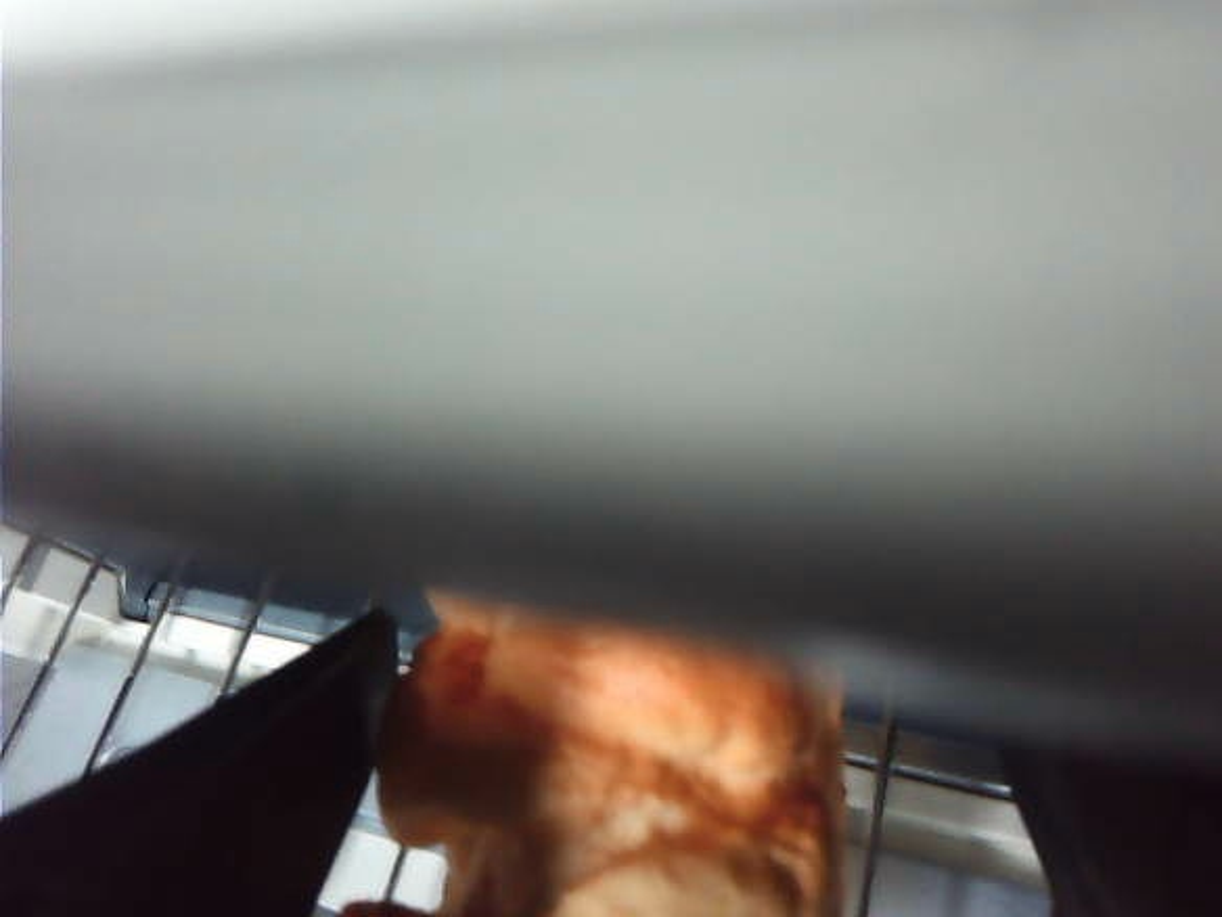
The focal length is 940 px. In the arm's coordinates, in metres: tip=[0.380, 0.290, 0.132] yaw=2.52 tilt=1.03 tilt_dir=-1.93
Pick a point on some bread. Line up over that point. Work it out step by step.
Bread: at (628, 771)
Going straight down, the gripper lands at: (716, 659)
Gap right in the image ≈ 0.002 m
Gap up in the image ≈ -0.022 m
Image right, in the arm's axes = (cos(yaw), sin(yaw)) = (cos(2.52), sin(2.52)) = (-0.813, 0.582)
Image up, in the arm's axes = (-sin(yaw), cos(yaw)) = (-0.582, -0.813)
Move = gap right · image right + gap up · image up = 0.002 · (-0.813, 0.582) + (-0.022) · (-0.582, -0.813) = (0.011, 0.019) m
Target = tip + move = (0.380, 0.290) + (0.011, 0.019) = (0.391, 0.309) m
Distance to move = √(0.011² + 0.019²) = 0.022 m
Lined up to begin with (within 0.02 m)? 0.022 ≥ 0.02, so no
